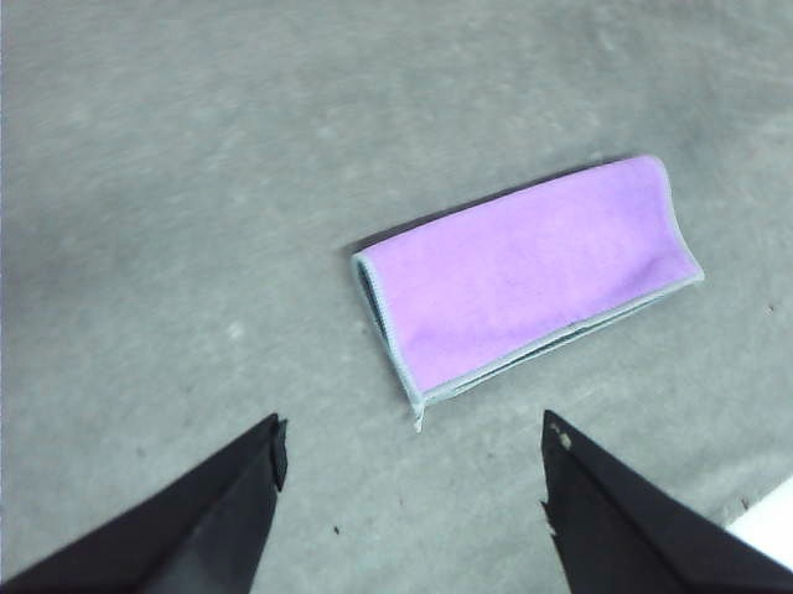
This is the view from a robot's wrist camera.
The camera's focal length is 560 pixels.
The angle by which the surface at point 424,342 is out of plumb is 80 deg.
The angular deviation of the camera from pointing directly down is 17 deg.
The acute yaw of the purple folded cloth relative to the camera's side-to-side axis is 25 deg.
